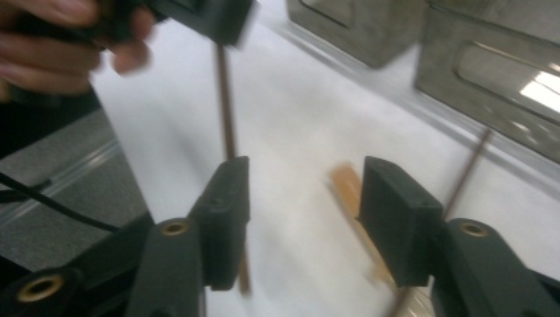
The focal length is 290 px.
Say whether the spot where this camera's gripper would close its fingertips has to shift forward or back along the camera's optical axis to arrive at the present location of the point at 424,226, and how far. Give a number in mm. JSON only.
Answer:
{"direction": "back", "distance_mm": 44}

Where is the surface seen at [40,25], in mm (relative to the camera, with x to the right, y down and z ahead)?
(-152, -85, 182)

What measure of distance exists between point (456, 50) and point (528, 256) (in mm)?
138

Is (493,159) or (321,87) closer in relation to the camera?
(493,159)

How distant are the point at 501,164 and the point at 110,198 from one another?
1220mm

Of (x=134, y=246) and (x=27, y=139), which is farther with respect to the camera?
(x=27, y=139)

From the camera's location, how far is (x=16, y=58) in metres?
0.181

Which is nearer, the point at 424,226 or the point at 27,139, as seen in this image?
the point at 424,226

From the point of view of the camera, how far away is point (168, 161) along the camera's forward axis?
264mm

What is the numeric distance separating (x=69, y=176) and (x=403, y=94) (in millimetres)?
1392

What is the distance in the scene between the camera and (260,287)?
18.6 centimetres

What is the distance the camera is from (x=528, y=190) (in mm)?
187

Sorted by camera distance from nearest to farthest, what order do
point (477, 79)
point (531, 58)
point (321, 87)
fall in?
1. point (531, 58)
2. point (477, 79)
3. point (321, 87)

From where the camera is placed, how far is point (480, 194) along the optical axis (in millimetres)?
192

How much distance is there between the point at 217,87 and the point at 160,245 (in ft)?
0.879

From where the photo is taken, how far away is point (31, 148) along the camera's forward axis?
1356 millimetres

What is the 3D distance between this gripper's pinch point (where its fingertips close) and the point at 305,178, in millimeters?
114

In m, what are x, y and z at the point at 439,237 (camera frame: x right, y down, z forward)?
(0.038, 0.019, 0.068)

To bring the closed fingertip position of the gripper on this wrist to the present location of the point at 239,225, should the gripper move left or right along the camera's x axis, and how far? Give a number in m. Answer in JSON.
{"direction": "left", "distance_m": 0.020}

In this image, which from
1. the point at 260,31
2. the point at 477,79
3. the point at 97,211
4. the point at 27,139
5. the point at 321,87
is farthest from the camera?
the point at 27,139

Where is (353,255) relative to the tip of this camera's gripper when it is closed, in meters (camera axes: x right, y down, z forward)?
(0.039, 0.056, 0.074)

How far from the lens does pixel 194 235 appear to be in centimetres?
6.6

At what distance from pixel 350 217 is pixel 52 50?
0.229 meters

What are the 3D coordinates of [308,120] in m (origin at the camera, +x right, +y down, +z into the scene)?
(0.026, -0.034, 0.259)

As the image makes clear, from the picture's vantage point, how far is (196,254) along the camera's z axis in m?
0.060

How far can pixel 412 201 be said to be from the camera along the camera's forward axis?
0.231ft

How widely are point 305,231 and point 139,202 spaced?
1.027m
